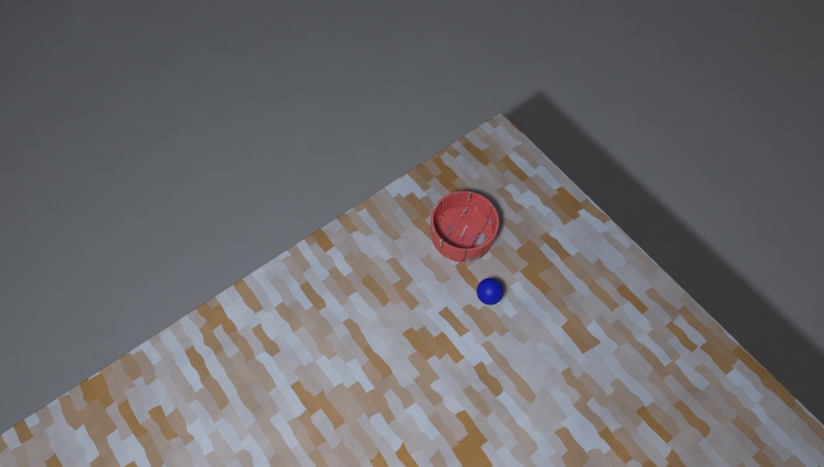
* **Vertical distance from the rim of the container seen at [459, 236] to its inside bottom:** 1.7 inches
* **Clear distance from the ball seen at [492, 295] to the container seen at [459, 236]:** 1.7 inches
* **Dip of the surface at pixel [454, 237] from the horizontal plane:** 0 degrees
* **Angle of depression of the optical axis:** 63 degrees
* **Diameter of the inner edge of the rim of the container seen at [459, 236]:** 4.0 inches
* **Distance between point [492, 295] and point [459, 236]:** 5.1 inches
